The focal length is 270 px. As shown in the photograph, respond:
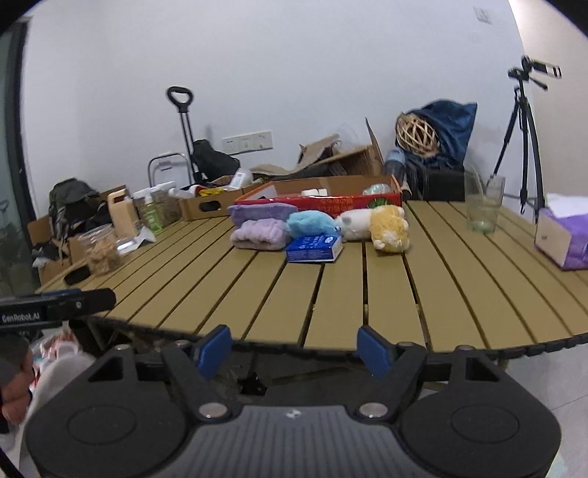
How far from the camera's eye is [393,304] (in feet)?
0.930

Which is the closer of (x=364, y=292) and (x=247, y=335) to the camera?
(x=247, y=335)

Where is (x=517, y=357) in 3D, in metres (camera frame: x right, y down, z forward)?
(0.210, 0.086, 0.183)

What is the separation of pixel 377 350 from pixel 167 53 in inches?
66.35

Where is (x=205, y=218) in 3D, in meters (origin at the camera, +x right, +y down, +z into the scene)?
(-0.258, -0.137, 0.756)

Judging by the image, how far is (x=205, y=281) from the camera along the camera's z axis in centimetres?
38.8

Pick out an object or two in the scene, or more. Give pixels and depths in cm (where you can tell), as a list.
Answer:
- purple pouch (261, 212): 47.9 cm
- yellow plush (390, 228): 37.3 cm
- folded lilac towel (261, 234): 44.1 cm
- blue plush (311, 223): 41.9 cm
- white plush (355, 223): 43.0 cm
- drinking glass (483, 204)

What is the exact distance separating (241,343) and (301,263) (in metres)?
0.180

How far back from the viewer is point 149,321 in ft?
1.012

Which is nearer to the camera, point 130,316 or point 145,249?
point 130,316

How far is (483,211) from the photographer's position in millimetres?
403

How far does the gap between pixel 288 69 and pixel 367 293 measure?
1.184m

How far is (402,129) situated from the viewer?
0.954 meters

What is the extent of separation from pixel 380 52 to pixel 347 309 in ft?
4.021

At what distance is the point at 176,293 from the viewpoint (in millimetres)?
369

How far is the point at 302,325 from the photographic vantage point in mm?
272

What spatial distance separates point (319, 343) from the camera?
0.246 meters

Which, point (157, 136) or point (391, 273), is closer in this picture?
point (391, 273)
